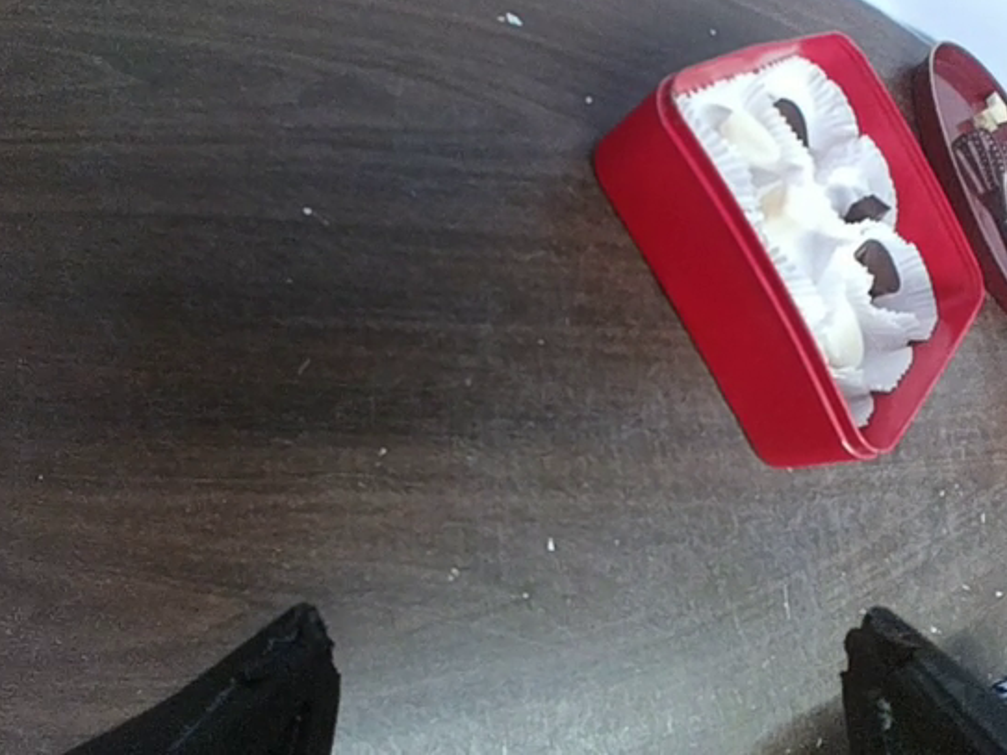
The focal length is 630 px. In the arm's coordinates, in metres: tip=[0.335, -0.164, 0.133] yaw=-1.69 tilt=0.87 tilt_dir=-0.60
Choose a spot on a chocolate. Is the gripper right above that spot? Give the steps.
Chocolate: at (872, 255)
Going straight down, the gripper lands at: (416, 583)
Offset right in the picture: about 0.237 m
Offset up in the picture: about 0.166 m
Picture right, in the arm's axes = (cos(yaw), sin(yaw)) = (cos(-1.69), sin(-1.69)) = (-0.119, -0.993)
Picture up, in the arm's axes = (-sin(yaw), cos(yaw)) = (0.993, -0.119)
Move = offset right * picture right + offset up * picture up = 0.237 * (-0.119, -0.993) + 0.166 * (0.993, -0.119) = (0.137, -0.255) m
Target = tip + move = (0.335, -0.164) + (0.137, -0.255) = (0.472, -0.419) m
Length of the move = sqrt(0.137^2 + (-0.255)^2) = 0.289 m
Lined up (within 0.02 m)? 0.289 >= 0.02, so no
